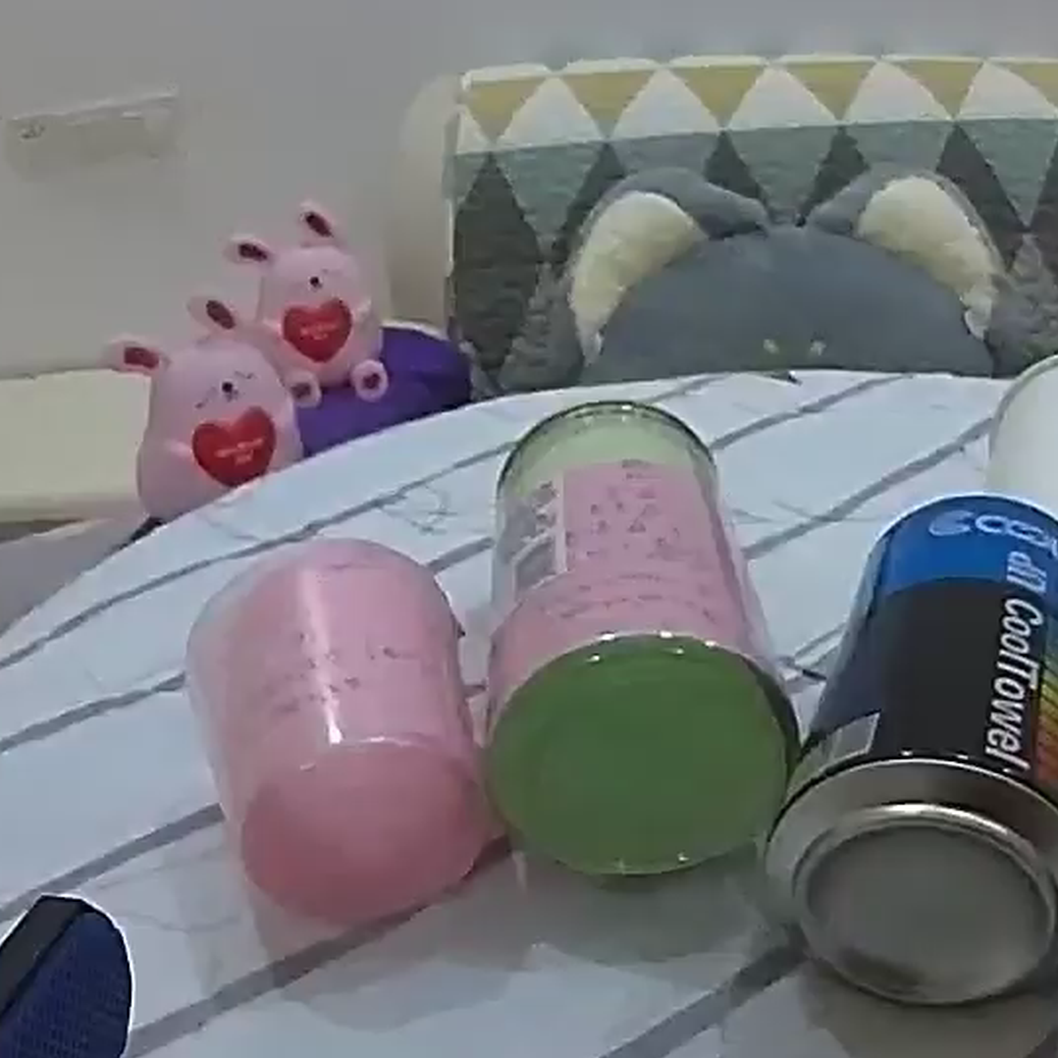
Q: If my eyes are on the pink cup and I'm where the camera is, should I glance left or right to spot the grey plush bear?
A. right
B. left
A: A
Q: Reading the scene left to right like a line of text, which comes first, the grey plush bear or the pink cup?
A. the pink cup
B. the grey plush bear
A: A
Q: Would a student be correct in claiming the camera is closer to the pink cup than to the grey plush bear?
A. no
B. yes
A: B
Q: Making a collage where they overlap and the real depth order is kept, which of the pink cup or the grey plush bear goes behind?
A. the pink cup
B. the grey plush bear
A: B
